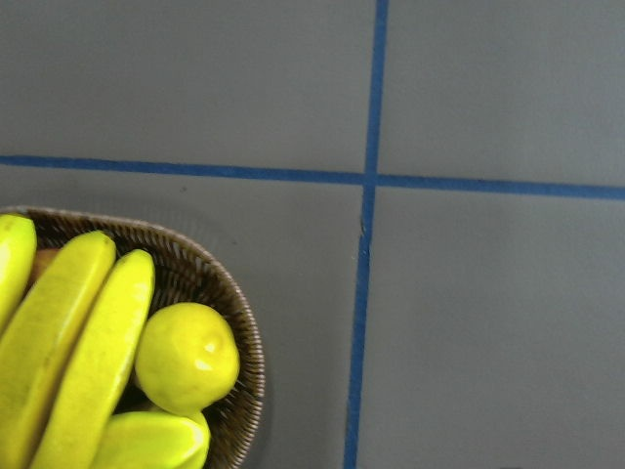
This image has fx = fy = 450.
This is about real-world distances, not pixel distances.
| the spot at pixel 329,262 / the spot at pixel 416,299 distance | 7 centimetres |
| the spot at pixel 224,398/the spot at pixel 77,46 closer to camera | the spot at pixel 224,398 |
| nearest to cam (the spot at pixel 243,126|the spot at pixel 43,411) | the spot at pixel 43,411 |
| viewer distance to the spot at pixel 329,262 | 37 centimetres |
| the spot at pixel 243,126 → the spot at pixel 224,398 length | 22 centimetres |
